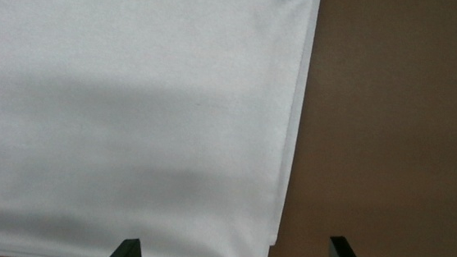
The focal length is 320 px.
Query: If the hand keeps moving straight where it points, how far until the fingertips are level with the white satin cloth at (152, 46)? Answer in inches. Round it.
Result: 4
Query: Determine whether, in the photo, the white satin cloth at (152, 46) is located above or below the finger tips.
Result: above
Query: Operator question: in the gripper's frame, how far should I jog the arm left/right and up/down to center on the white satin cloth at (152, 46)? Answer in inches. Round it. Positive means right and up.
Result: -3, 4
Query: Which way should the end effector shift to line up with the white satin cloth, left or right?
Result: left
